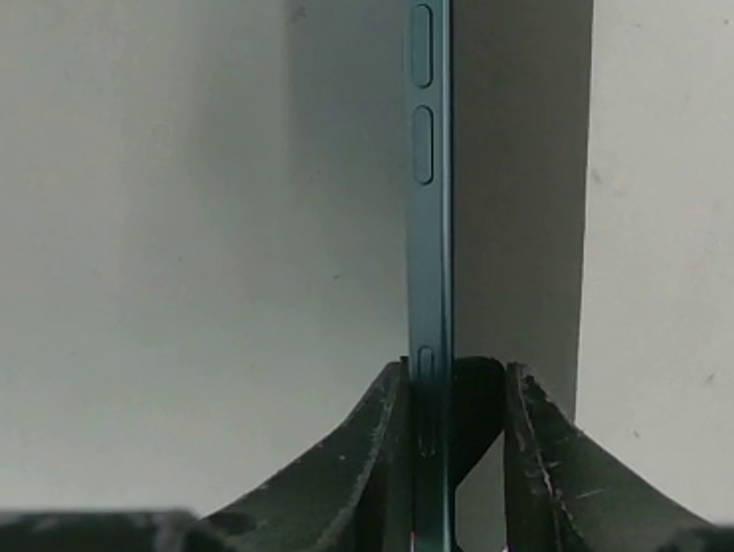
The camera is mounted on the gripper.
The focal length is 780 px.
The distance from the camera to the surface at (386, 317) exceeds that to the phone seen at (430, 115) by 0.060 m.
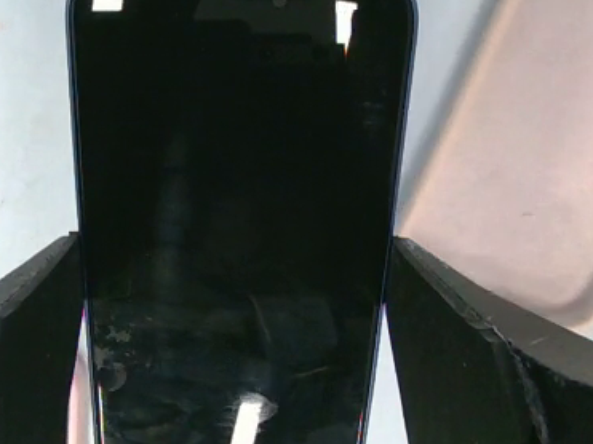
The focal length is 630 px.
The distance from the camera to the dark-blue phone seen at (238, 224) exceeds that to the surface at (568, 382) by 0.065 m.
